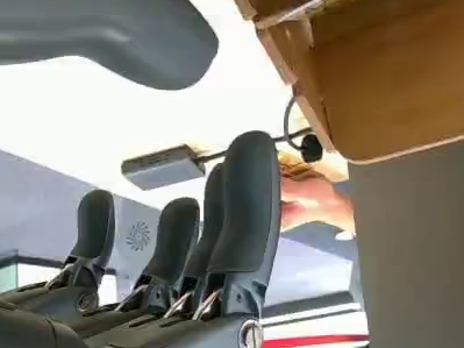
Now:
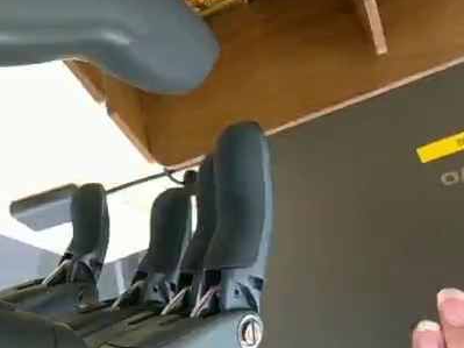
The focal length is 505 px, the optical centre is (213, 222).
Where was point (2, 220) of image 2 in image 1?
[115, 174]
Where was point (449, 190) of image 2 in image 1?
out of view
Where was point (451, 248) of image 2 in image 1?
out of view
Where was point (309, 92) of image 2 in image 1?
out of view
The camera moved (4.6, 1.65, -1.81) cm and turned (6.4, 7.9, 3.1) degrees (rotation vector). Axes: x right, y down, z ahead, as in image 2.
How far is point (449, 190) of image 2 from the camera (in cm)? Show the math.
Same point in image 1: out of view, so can't triangulate
Depth ~ 29.3 cm
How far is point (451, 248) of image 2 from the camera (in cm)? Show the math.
Same point in image 1: out of view, so can't triangulate
Depth ~ 27.5 cm
